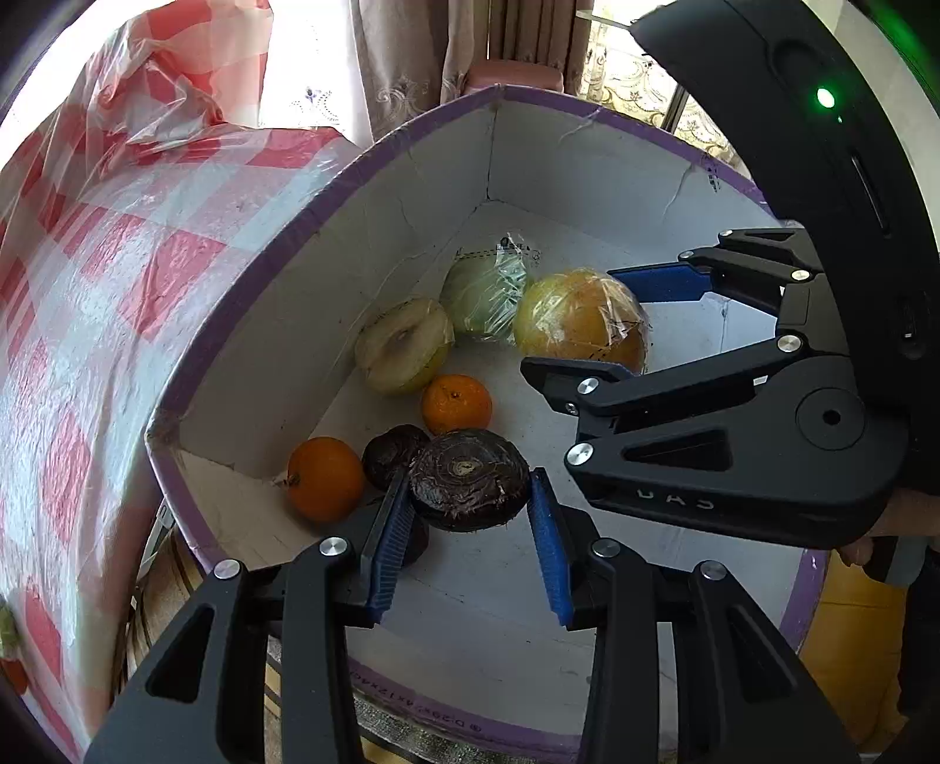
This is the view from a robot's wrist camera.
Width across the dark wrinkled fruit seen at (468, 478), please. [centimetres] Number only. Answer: 3.7
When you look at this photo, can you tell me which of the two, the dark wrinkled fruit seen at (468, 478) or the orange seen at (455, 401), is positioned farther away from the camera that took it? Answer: orange
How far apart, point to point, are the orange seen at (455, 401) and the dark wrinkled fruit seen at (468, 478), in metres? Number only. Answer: 0.077
